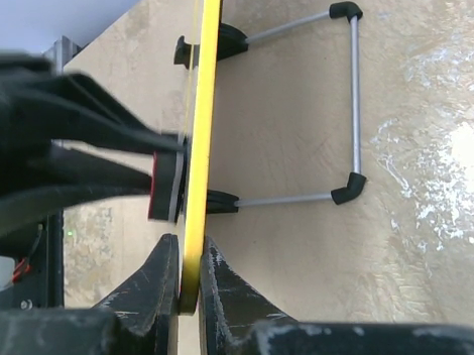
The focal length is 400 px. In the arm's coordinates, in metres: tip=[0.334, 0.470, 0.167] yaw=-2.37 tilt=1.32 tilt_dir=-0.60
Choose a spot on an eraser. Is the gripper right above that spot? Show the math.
Eraser: pixel (165, 186)
Going straight down, the gripper lands at: (327, 290)
Error right in the picture ≈ -0.039 m
Error up in the picture ≈ 0.043 m
Picture right, in the arm's axes = (cos(yaw), sin(yaw)) = (cos(-2.37), sin(-2.37)) = (-0.717, -0.697)
Picture up, in the arm's axes = (-sin(yaw), cos(yaw)) = (0.697, -0.717)
Move = error right · picture right + error up · picture up = -0.039 · (-0.717, -0.697) + 0.043 · (0.697, -0.717) = (0.058, -0.004) m
Target = tip + move = (0.334, 0.470) + (0.058, -0.004) = (0.392, 0.466) m
Length of the move = √(0.058² + (-0.004)²) = 0.058 m
Lined up (within 0.02 m)? 0.058 ≥ 0.02, so no
